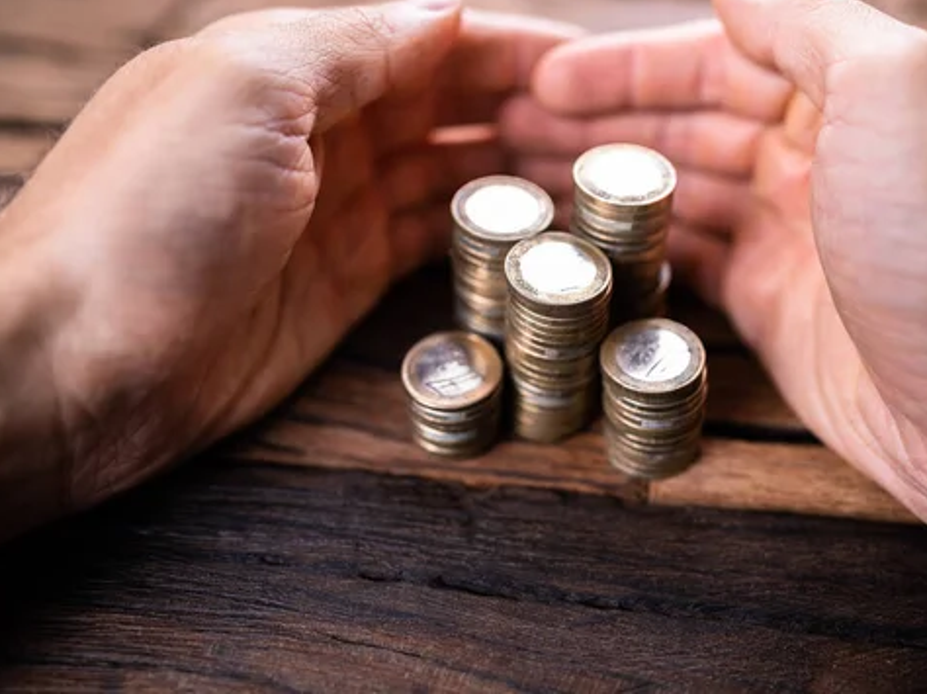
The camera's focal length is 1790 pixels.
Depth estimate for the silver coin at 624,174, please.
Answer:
41.6 cm
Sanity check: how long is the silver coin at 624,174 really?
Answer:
2.3 cm
